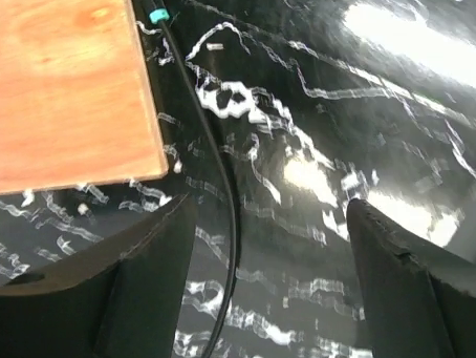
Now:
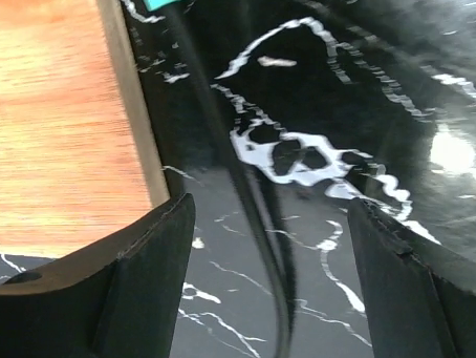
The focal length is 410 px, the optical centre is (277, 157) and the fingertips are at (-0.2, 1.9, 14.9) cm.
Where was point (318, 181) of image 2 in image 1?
[242, 110]
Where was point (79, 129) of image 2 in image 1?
[112, 90]
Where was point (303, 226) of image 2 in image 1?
[238, 144]
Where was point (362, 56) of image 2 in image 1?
[254, 38]
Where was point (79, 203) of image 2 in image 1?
[107, 138]
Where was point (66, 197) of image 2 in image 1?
[100, 135]
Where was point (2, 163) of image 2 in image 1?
[65, 118]
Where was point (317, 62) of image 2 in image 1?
[234, 44]
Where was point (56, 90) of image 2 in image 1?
[101, 69]
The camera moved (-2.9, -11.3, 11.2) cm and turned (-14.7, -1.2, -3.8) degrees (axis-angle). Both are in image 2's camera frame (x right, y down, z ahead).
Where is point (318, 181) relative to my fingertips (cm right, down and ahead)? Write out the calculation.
Same point in image 1: (242, 110)
Lens distortion: small
Without the rotation = (242, 110) rotated by (14.7, 1.2, 3.8) degrees = (256, -4)
Parallax in y = -4 - 181 = -185 px
Pixels from centre = -4 - 157 = -161 px
Depth = (focal length * move down - pixels from centre * move ahead) / parallax = (410 * (-11.3) - (-161) * 11.2) / (-185) = (-4633 - (-1803.2)) / (-185) = -2829.8 / (-185) = 15.3 cm
Right of the camera = (x - centre x) * depth / focal length = (318 - 277) * 15.3 / 410 = 1.5 cm
Down from the camera = (y - centre y) * depth / focal length = (181 - 157) * 15.3 / 410 = 0.9 cm
Offset = (right, down, depth) - fingertips = (1.5, 0.9, 15.3) - (-0.2, 1.9, 14.9) = (1.7, -1.0, 0.4) cm
Would closing now pinch that exact spot? maybe
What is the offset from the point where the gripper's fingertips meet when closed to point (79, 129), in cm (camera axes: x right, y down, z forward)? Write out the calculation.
Same point in image 1: (112, 90)
Lens distortion: small
Without the rotation = (112, 90) rotated by (14.7, 1.2, 3.8) degrees = (117, -36)
Parallax in y = -36 - 129 = -165 px
Pixels from centre = -36 - 157 = -193 px
Depth = (focal length * move down - pixels from centre * move ahead) / parallax = (410 * (-11.3) - (-193) * 11.2) / (-165) = (-4633 - (-2161.6)) / (-165) = -2471.4 / (-165) = 15.0 cm
Right of the camera = (x - centre x) * depth / focal length = (79 - 277) * 15.0 / 410 = -7.2 cm
Down from the camera = (y - centre y) * depth / focal length = (129 - 157) * 15.0 / 410 = -1.0 cm
Offset = (right, down, depth) - fingertips = (-7.2, -1.0, 15.0) - (-0.2, 1.9, 14.9) = (-7.0, -2.9, 0.1) cm
Would closing now pinch that exact spot? no
